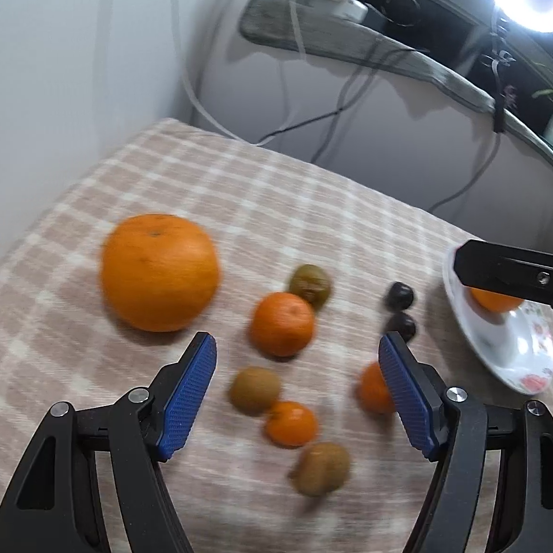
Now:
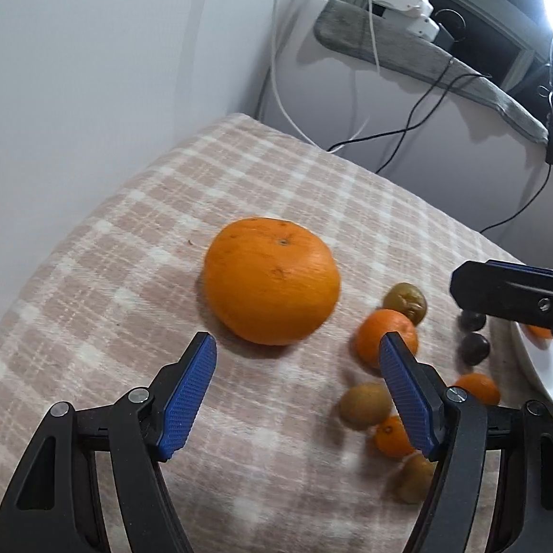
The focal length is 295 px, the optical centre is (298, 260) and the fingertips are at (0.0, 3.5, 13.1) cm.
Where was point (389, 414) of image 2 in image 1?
[277, 399]
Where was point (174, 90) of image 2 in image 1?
[92, 106]
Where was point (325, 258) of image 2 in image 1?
[197, 245]
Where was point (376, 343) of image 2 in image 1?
[265, 327]
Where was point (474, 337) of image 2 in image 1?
[400, 316]
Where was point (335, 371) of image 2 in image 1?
[229, 357]
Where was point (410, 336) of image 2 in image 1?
[303, 318]
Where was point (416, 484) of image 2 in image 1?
[309, 474]
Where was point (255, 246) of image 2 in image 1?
[127, 240]
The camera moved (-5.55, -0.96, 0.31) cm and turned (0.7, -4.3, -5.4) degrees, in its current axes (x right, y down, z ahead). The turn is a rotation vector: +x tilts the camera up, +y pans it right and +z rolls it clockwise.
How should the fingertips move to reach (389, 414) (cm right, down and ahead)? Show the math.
Same point in image 1: (277, 399)
Lens distortion: too large to triangulate
Depth by eye ≈ 13.6 cm
Right of the camera ≈ 4.9 cm
Down from the camera ≈ 8.2 cm
Offset = (right, down, depth) - fingertips = (4.9, 8.2, 13.6) - (0.0, 3.5, 13.1) = (4.9, 4.7, 0.5) cm
If I closed now, would that point be between the fingertips? no
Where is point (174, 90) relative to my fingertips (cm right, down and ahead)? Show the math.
Same point in image 1: (92, 106)
Lens distortion: too large to triangulate
Depth by eye ≈ 20.6 cm
Right of the camera ≈ -10.6 cm
Down from the camera ≈ -14.6 cm
Offset = (right, down, depth) - fingertips = (-10.6, -14.6, 20.6) - (0.0, 3.5, 13.1) = (-10.6, -18.1, 7.5) cm
If I closed now, would that point be between the fingertips? no
